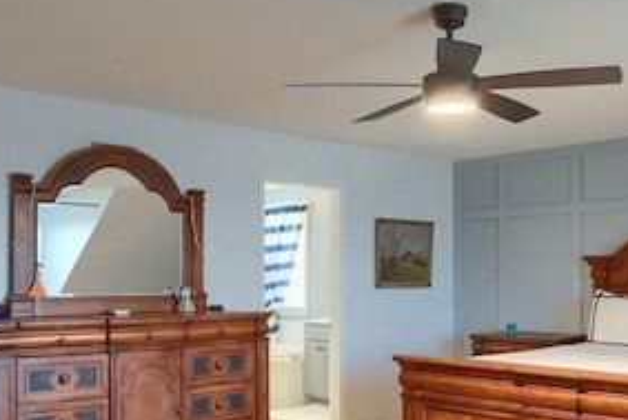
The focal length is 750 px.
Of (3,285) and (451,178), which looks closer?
(3,285)

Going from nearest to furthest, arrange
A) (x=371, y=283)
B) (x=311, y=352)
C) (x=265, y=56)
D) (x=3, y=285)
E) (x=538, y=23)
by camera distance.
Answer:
1. (x=538, y=23)
2. (x=265, y=56)
3. (x=3, y=285)
4. (x=371, y=283)
5. (x=311, y=352)

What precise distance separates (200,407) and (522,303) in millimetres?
2907

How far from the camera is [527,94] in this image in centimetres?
438

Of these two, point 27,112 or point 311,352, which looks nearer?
point 27,112

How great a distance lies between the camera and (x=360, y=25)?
326 centimetres

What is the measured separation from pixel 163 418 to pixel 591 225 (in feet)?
11.4

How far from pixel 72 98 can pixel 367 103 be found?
1.74 meters

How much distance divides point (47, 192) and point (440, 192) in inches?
131

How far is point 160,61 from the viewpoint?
156 inches

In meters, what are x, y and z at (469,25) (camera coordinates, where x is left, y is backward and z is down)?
(-0.66, -3.22, -0.77)

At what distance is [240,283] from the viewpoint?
5355 millimetres

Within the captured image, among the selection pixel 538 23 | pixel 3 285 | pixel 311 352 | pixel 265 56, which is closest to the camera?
pixel 538 23

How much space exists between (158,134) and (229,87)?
0.92 metres

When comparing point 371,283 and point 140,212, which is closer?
point 140,212

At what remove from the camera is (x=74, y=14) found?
3.34 metres

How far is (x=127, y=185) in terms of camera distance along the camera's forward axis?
4.98 m

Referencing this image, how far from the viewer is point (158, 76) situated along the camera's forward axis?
13.9 feet

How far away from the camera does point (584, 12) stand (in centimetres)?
300

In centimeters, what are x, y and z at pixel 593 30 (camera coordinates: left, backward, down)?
(-120, -320, -77)

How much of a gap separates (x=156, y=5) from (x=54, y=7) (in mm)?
409

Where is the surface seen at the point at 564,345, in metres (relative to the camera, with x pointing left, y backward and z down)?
(-1.76, -5.04, 0.94)

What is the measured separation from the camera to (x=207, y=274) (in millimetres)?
5213
